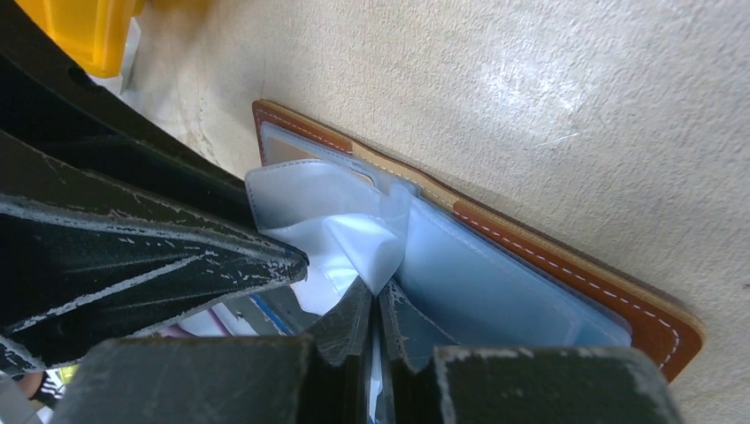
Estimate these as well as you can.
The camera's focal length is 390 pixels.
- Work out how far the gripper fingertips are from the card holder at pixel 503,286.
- 57 millimeters
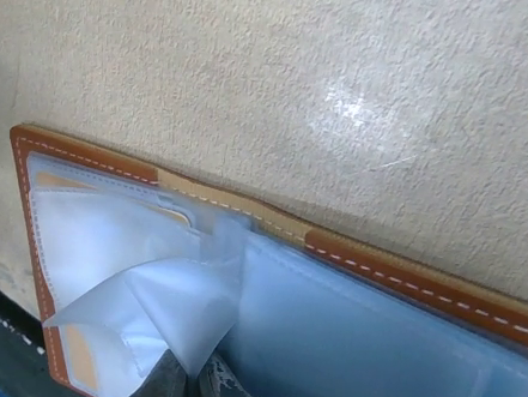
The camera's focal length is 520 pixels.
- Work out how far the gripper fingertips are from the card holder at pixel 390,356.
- 61 millimeters
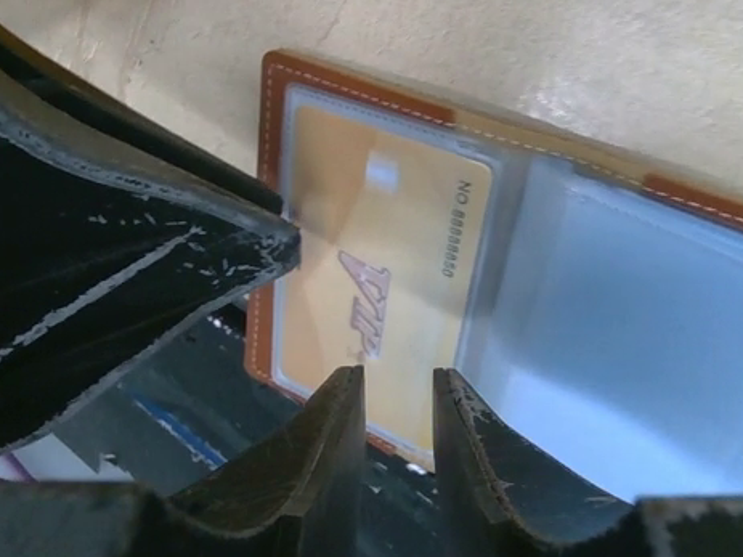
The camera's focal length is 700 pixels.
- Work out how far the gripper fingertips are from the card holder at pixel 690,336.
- 61 millimeters
